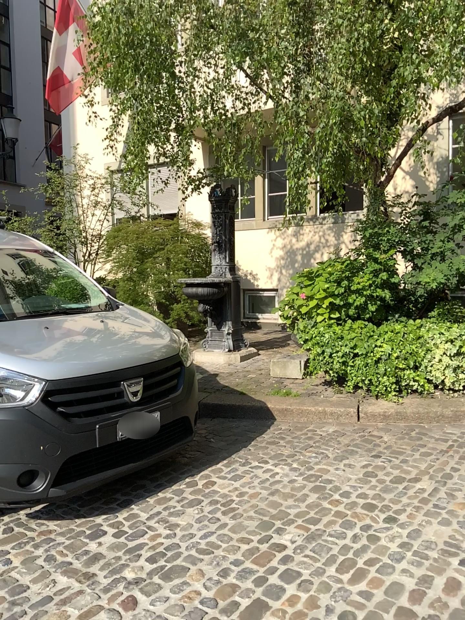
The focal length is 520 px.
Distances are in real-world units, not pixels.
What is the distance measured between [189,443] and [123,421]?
1.09 meters

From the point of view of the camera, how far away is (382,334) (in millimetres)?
4641

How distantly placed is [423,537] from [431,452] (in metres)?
1.10

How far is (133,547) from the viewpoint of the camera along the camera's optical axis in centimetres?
246

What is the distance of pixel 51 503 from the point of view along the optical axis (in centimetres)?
290

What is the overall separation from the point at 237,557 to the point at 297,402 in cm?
245

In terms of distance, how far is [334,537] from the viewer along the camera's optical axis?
248 cm

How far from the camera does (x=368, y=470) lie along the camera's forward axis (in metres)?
3.24

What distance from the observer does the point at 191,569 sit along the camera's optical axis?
7.46ft

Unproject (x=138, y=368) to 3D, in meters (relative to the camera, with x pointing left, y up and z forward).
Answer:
(0.55, -0.35, 2.97)

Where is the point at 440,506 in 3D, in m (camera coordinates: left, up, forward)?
(-1.10, -1.05, 2.73)

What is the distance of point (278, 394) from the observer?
4.97 m

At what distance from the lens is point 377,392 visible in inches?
183

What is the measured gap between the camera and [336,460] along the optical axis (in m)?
3.41

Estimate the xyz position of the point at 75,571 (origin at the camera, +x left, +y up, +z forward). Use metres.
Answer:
(0.70, -1.17, 2.29)

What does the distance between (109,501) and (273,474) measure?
101 centimetres
